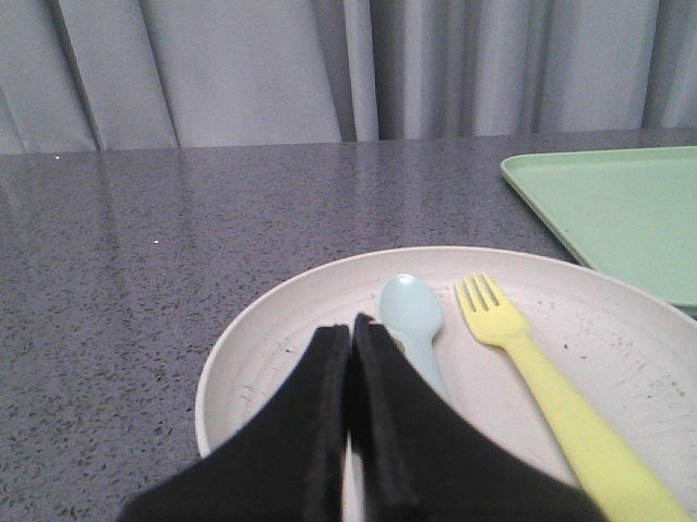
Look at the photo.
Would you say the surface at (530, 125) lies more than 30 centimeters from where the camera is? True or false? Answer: True.
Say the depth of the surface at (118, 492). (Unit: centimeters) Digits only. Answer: 19.3
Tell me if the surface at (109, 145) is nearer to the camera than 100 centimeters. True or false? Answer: True.
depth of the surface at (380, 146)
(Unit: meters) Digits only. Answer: 0.599
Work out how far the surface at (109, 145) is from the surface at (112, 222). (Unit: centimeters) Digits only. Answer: 24.6
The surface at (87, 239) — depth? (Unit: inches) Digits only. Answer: 15.7
